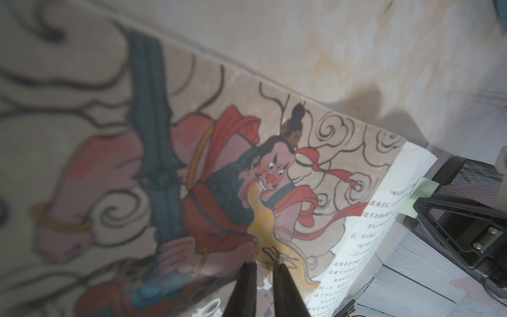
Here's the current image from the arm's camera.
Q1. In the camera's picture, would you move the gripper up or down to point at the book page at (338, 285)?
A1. Down.

